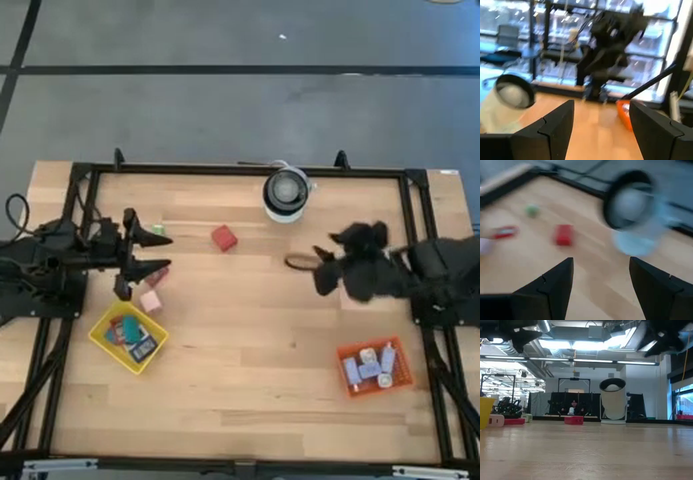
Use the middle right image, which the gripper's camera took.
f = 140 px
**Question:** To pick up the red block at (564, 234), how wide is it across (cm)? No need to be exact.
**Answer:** 5 cm

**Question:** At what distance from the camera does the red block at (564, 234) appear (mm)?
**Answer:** 392 mm

